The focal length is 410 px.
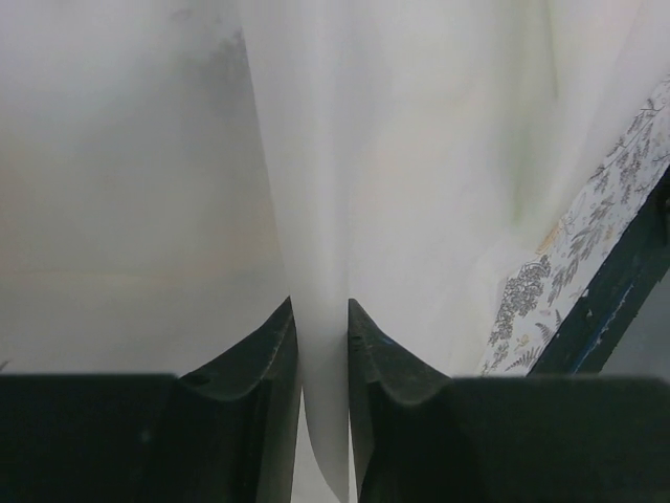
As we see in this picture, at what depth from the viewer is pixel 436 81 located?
19.9 centimetres

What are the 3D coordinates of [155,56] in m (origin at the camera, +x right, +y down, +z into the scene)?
(-0.056, -0.065, 0.132)

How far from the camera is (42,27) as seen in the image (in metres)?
0.115

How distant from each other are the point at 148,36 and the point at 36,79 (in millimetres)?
35

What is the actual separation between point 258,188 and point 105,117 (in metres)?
0.058

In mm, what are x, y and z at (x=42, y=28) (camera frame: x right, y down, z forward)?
(-81, -64, 115)

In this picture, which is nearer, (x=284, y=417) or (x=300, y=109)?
(x=284, y=417)

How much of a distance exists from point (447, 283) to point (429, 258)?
26mm

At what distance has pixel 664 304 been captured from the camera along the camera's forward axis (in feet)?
1.597

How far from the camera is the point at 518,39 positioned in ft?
0.732

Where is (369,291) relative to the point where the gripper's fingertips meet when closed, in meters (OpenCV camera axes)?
(0.023, 0.001, 0.063)

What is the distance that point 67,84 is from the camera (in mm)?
122

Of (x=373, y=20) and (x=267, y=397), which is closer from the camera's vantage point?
(x=267, y=397)

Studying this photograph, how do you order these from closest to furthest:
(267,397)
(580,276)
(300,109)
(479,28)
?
(267,397)
(300,109)
(479,28)
(580,276)

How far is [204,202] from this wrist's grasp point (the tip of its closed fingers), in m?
0.058

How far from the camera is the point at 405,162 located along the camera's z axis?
203mm

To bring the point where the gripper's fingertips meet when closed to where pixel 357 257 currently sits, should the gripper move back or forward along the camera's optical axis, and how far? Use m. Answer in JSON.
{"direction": "forward", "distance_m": 0.052}

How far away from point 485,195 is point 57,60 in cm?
21.5

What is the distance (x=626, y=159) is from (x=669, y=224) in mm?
145

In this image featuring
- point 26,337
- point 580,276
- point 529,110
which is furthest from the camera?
point 580,276

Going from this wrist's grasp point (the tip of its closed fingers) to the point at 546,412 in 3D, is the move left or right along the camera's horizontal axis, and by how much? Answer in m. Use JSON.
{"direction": "right", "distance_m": 0.019}

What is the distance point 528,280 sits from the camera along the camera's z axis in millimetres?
298

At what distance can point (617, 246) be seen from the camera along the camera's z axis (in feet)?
1.211

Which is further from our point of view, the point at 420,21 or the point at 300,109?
the point at 420,21

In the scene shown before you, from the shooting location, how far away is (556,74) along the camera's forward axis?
0.821 feet

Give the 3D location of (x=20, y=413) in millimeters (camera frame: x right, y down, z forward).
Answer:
(-24, 12, 32)

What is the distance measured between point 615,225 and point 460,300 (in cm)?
20.0
